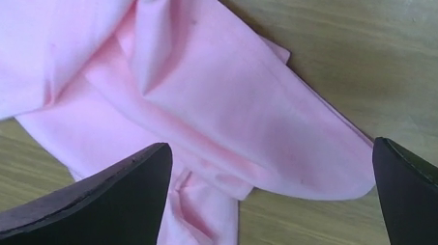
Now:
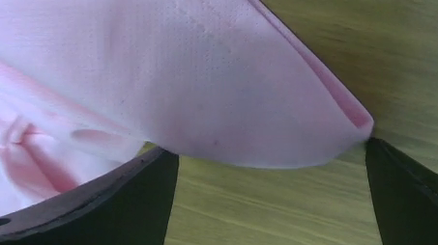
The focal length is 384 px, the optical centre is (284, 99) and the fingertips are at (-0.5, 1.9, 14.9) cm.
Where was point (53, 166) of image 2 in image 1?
[191, 209]
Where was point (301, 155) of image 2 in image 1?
[351, 190]
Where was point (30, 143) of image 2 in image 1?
[182, 192]
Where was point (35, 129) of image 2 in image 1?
[187, 181]
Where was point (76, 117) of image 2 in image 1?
[221, 163]
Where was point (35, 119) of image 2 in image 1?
[195, 168]
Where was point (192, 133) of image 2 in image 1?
[285, 174]
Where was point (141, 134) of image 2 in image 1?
[255, 174]
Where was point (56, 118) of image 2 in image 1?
[208, 165]
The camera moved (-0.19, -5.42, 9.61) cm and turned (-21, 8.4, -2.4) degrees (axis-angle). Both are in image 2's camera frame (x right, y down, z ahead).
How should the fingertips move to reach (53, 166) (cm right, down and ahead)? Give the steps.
Match in image 1: (191, 209)
Lens distortion: small
Corrected for the turn = (191, 209) rotated by (21, -8.4, 2.4) degrees = (131, 62)
Shift in y = 62 − 166 = -104 px
Pixels from centre = 62 − 99 = -37 px
Depth = (focal length × move down − pixels from centre × move ahead) ÷ shift = (384 × (-5.42) − (-37) × 9.61) ÷ (-104) = (-2081.28 − (-355.57)) ÷ (-104) = -1725.71 ÷ (-104) = 16.6 cm
Right of the camera = (x − centre x) × depth ÷ focal length = (53 − 284) × 16.6 ÷ 384 = -10.0 cm
Down from the camera = (y − centre y) × depth ÷ focal length = (166 − 99) × 16.6 ÷ 384 = 2.9 cm
From the fingertips = (right, down, depth) − fingertips = (-10.0, 2.9, 16.6) − (-0.5, 1.9, 14.9) = (-9.5, 1.0, 1.7) cm
Between the fingers? no
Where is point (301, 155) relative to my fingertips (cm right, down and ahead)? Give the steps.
Match in image 1: (351, 190)
Lens distortion: small
Corrected for the turn = (351, 190) rotated by (21, -8.4, 2.4) degrees = (292, 48)
Shift in y = 48 − 155 = -107 px
Pixels from centre = 48 − 99 = -51 px
Depth = (focal length × move down − pixels from centre × move ahead) ÷ shift = (384 × (-5.42) − (-51) × 9.61) ÷ (-107) = (-2081.28 − (-490.11)) ÷ (-107) = -1591.17 ÷ (-107) = 14.9 cm
Right of the camera = (x − centre x) × depth ÷ focal length = (301 − 284) × 14.9 ÷ 384 = 0.7 cm
Down from the camera = (y − centre y) × depth ÷ focal length = (155 − 99) × 14.9 ÷ 384 = 2.2 cm
From the fingertips = (right, down, depth) − fingertips = (0.7, 2.2, 14.9) − (-0.5, 1.9, 14.9) = (1.2, 0.3, 0.0) cm
Between the fingers? yes
